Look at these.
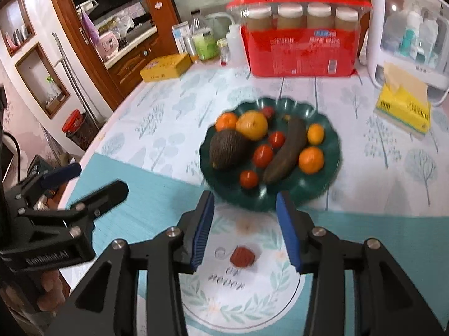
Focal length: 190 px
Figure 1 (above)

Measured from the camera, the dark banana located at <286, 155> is 284mm away.
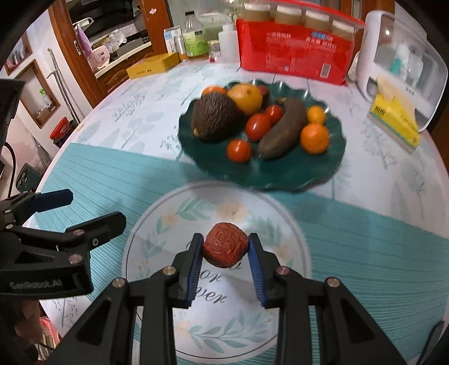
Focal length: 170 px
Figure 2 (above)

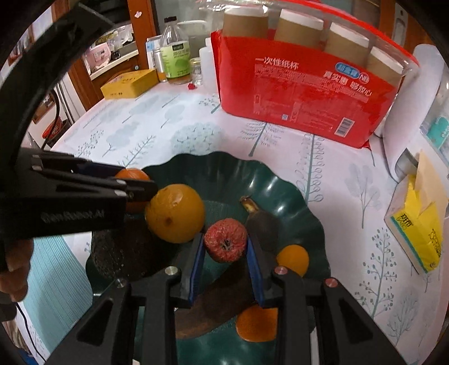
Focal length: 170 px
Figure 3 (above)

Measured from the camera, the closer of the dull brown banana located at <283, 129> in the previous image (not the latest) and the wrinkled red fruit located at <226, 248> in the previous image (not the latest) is the wrinkled red fruit.
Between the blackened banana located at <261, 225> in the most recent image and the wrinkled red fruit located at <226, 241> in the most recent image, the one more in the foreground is the wrinkled red fruit.
